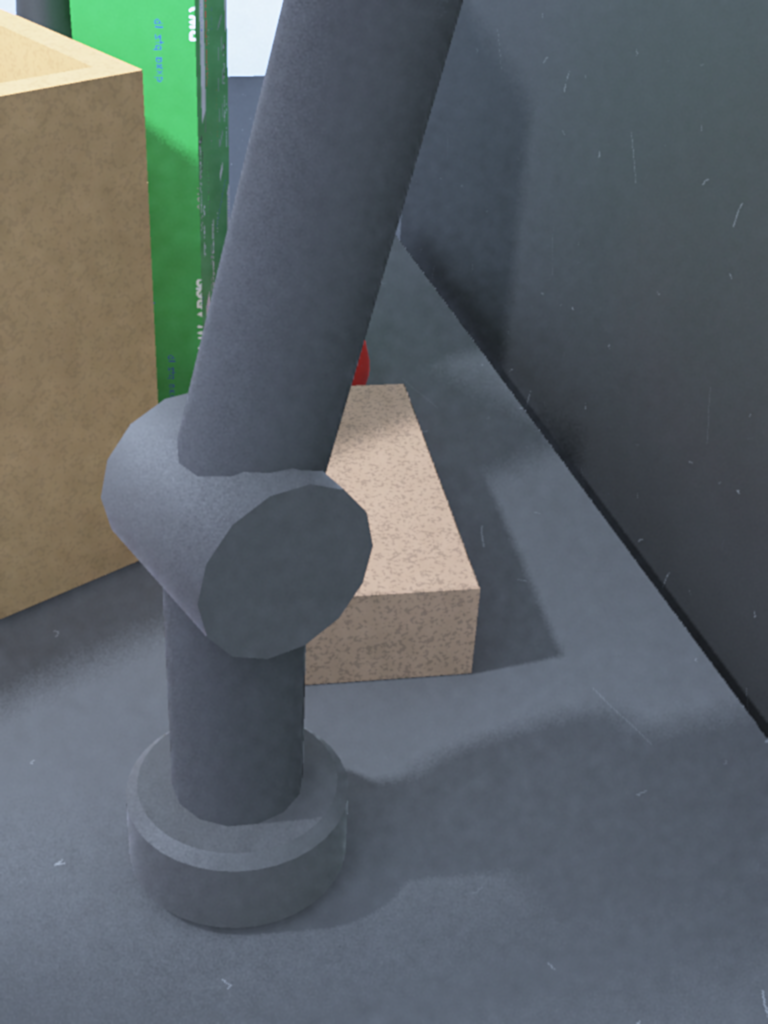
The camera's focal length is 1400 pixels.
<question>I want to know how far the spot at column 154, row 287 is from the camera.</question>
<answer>68.8 cm</answer>
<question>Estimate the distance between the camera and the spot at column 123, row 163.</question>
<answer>53.9 cm</answer>
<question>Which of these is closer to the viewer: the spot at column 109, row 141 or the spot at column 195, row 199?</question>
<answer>the spot at column 109, row 141</answer>
